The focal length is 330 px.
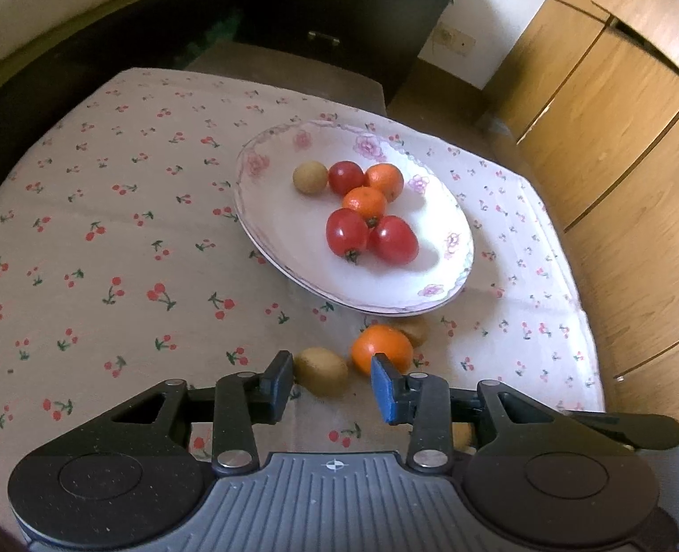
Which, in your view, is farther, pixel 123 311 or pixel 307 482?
pixel 123 311

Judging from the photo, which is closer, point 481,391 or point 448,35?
point 481,391

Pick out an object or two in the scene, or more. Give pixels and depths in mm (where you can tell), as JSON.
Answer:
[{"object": "cherry-print cloth", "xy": [113, 249], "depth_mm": 173}, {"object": "white floral plate", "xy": [291, 255]}]

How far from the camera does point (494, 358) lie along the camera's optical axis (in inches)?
9.34

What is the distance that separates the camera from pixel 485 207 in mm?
347

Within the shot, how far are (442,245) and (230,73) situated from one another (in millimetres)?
333

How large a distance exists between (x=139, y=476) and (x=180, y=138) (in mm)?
273

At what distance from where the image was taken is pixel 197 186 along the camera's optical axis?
0.735 ft

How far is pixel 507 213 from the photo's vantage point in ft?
1.176

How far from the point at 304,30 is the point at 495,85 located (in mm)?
855

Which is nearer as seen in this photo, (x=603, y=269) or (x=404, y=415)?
(x=404, y=415)

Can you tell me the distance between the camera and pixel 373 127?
34.8cm

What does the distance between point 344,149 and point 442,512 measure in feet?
0.928

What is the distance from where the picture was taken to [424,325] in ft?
0.673

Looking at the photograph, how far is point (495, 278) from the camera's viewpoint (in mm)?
287

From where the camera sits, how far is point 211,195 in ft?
0.735

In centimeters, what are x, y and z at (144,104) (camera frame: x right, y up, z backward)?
(-19.2, 17.2, -25.6)

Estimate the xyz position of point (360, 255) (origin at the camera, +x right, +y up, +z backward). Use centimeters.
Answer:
(1.5, 1.5, -23.5)
